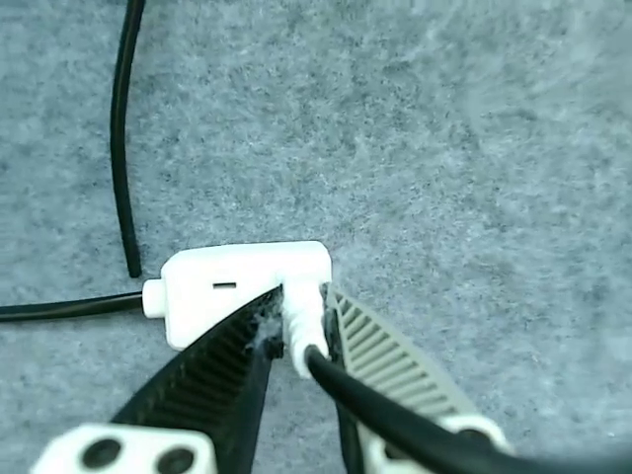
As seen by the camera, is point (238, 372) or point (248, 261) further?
point (248, 261)

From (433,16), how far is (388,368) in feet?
0.280

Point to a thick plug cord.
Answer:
(395, 425)

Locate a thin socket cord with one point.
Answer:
(69,307)

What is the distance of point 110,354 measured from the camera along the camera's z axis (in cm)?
14.0

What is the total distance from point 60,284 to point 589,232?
156 mm

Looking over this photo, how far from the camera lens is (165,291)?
124 mm

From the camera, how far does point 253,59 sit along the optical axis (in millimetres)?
113

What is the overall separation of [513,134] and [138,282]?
0.114 m

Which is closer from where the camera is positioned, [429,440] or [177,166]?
[429,440]

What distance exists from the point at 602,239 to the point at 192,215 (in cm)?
12.0

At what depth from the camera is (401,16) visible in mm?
111

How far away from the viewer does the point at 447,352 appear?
14.2cm

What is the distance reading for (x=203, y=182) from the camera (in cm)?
12.3

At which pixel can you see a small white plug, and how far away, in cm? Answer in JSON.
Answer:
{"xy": [304, 331], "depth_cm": 10.5}

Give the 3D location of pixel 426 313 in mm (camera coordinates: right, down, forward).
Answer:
(34, 24, 138)

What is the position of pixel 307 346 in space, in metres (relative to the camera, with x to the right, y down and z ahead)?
(-0.002, 0.025, 0.101)

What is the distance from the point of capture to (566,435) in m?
0.155

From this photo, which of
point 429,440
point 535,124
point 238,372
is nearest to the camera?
point 429,440

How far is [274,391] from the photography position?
146 mm

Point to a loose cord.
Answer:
[121,148]
